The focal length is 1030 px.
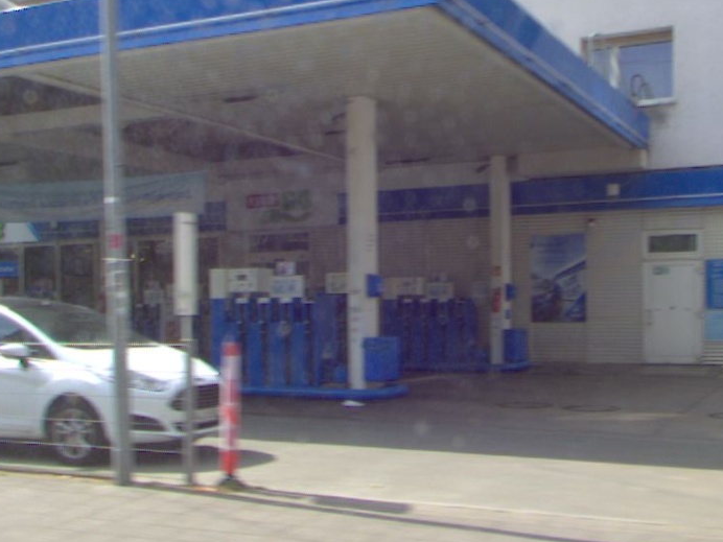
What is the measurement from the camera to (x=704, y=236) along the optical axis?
2000 cm

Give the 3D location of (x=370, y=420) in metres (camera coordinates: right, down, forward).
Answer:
(0.12, 1.85, 13.12)

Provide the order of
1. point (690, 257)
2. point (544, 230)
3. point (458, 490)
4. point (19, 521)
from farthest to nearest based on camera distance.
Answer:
point (544, 230) → point (690, 257) → point (458, 490) → point (19, 521)

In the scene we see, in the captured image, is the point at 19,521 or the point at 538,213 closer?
the point at 19,521

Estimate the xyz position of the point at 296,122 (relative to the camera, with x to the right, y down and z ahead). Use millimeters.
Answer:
(-1069, -2364, 17225)

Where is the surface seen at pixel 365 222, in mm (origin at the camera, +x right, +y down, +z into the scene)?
(59, -681, 15201)

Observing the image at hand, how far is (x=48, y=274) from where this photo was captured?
102 feet

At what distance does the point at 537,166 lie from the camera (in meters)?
20.7

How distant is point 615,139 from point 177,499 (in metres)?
13.3

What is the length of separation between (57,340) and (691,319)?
46.8 ft

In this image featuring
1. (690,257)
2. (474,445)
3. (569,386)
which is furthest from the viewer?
(690,257)

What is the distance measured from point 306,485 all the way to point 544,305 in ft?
46.3

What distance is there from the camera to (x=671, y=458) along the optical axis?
9.53 meters

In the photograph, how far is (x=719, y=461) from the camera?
945 centimetres

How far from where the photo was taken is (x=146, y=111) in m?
17.1

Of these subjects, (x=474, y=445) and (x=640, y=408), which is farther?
(x=640, y=408)

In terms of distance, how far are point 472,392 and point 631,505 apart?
9503 mm

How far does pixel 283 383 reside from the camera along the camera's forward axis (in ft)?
51.4

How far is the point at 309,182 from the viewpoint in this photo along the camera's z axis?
78.1ft

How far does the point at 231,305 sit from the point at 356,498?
30.1 ft

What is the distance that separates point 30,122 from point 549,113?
896cm

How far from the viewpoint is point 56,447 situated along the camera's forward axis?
872 cm

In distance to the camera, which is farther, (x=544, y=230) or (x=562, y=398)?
(x=544, y=230)
